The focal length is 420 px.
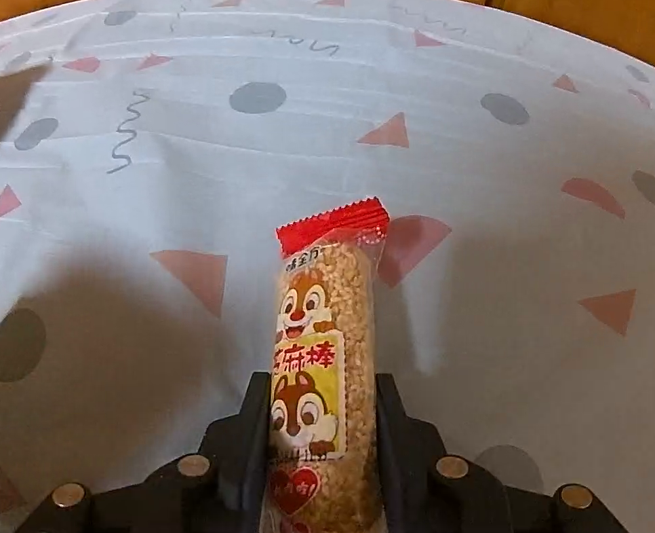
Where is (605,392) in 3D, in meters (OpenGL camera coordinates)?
(0.104, -0.046, -0.126)

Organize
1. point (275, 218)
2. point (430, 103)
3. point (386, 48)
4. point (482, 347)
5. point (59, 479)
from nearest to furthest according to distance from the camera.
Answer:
point (59, 479) → point (482, 347) → point (275, 218) → point (430, 103) → point (386, 48)

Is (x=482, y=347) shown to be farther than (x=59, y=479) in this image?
Yes

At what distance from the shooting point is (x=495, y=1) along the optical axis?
33.4cm

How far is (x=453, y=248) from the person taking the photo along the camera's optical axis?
0.16 m

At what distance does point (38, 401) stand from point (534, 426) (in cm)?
17.1

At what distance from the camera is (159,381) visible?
125 millimetres

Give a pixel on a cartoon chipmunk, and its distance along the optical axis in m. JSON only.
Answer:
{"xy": [316, 405], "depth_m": 0.097}

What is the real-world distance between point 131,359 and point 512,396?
0.13m

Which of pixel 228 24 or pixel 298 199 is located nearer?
pixel 298 199

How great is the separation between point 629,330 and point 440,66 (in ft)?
0.63

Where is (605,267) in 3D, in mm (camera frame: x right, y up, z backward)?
(125, 0, -158)

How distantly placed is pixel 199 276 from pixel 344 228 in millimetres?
57

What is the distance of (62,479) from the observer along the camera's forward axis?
101 mm

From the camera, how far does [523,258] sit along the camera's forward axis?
15.9 centimetres

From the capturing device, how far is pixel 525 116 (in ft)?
0.71

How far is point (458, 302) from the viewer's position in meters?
0.15

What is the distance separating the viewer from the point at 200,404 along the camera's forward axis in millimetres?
122
